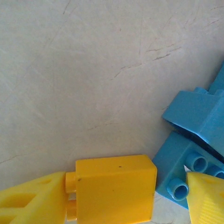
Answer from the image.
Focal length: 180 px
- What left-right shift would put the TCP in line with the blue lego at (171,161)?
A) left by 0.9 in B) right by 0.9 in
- B) right by 0.9 in
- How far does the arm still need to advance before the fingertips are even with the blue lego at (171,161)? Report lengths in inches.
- 0.3 in
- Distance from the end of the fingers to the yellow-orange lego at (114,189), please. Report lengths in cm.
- 1.0 cm
